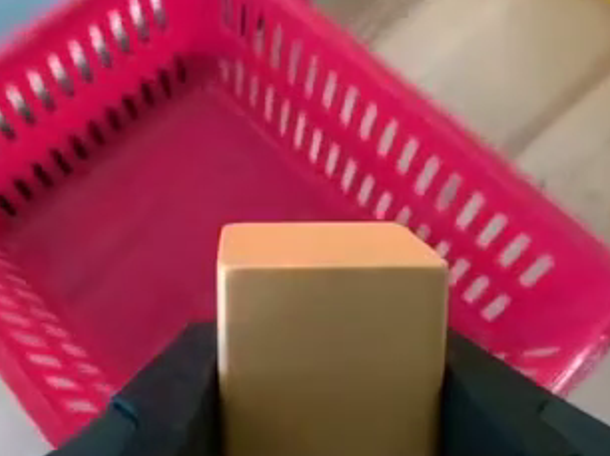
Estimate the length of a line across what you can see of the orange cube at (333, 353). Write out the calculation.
Physical size ≈ 2.9 cm
Endpoints: (218, 353), (445, 353)
Size in the image = 445 - 218 = 227 px
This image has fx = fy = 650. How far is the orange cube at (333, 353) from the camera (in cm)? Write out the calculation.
Depth = focal length * physical size / size in the image = 650 * 2.9 / 227 = 8.3 cm
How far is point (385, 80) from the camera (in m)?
0.156
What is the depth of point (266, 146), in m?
0.214
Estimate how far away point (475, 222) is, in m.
0.160
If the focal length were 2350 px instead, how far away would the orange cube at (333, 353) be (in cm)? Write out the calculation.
Depth = focal length * physical size / size in the image = 2350 * 2.9 / 227 = 30.0 cm
